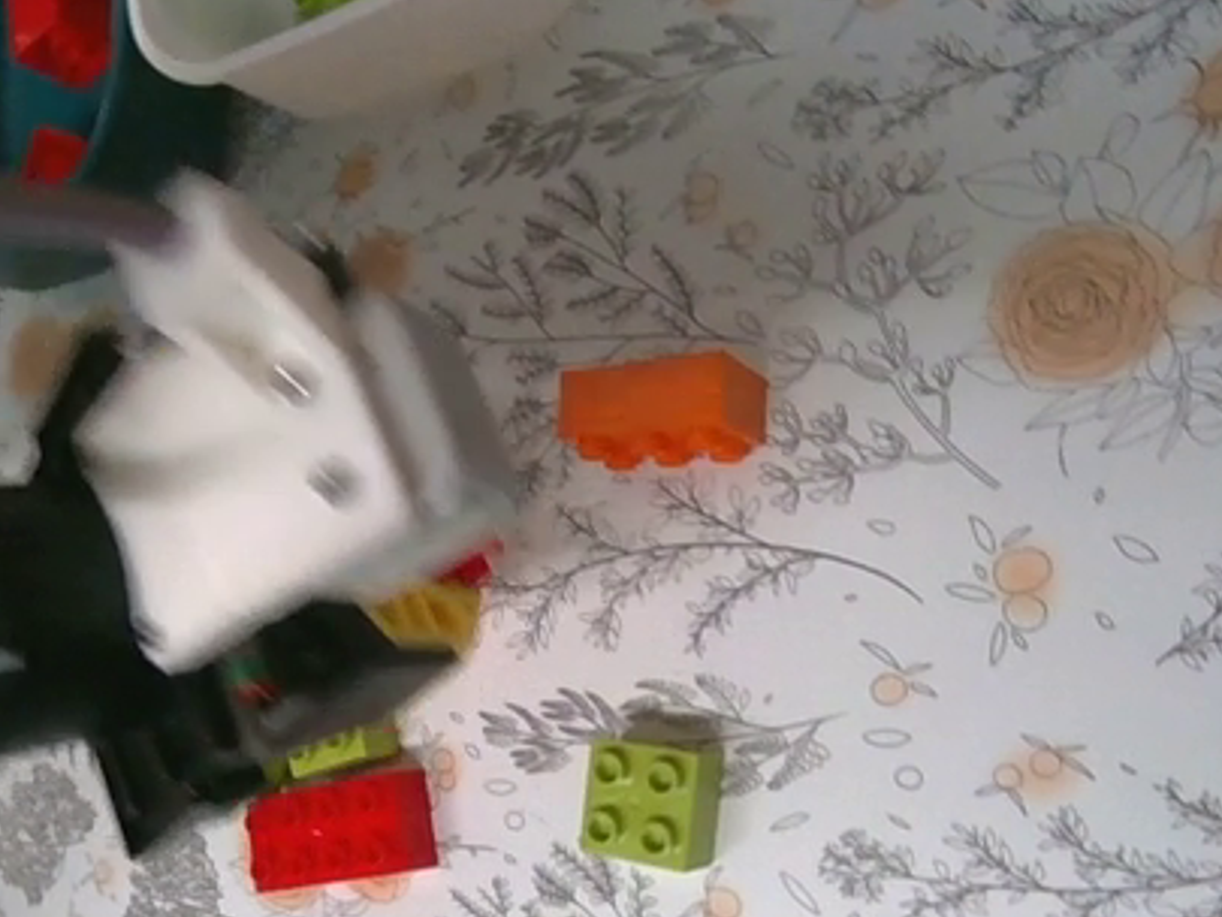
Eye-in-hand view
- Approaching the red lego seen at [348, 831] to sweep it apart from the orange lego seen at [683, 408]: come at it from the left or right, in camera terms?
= right
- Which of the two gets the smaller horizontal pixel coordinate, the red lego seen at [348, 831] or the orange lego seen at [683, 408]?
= the red lego
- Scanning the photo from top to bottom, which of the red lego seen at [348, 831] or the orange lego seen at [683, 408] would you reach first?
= the orange lego
